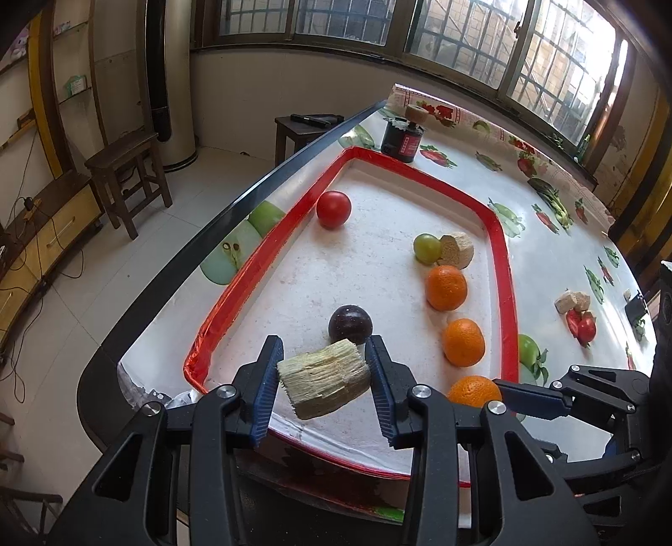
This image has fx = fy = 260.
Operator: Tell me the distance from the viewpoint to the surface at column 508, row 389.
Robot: 108 mm.
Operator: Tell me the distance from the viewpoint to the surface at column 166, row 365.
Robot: 126 mm.
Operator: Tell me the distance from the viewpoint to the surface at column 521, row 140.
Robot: 435 mm.
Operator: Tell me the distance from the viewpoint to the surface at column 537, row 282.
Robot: 249 mm.
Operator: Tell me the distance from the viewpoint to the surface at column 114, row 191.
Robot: 900 mm.
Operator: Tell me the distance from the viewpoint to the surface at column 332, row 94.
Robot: 1223 mm.
